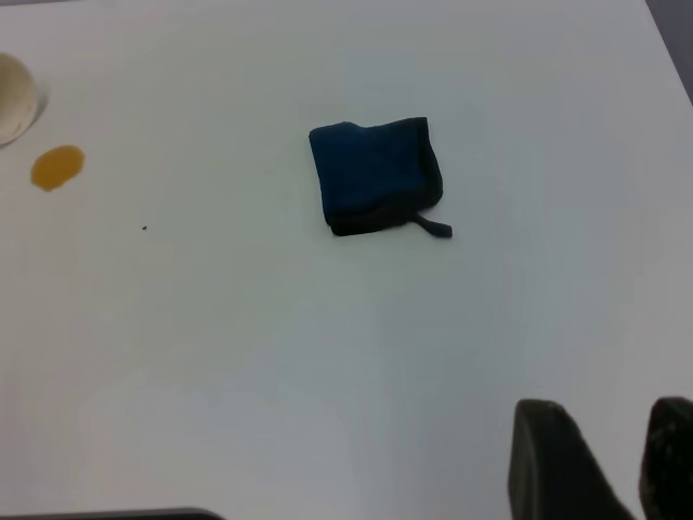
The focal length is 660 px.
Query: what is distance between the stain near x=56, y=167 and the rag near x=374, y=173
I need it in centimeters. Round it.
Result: 30 centimeters
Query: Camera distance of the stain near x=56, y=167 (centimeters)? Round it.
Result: 63 centimeters
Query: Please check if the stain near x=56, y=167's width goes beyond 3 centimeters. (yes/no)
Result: yes
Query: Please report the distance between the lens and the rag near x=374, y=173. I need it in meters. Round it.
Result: 0.59 meters
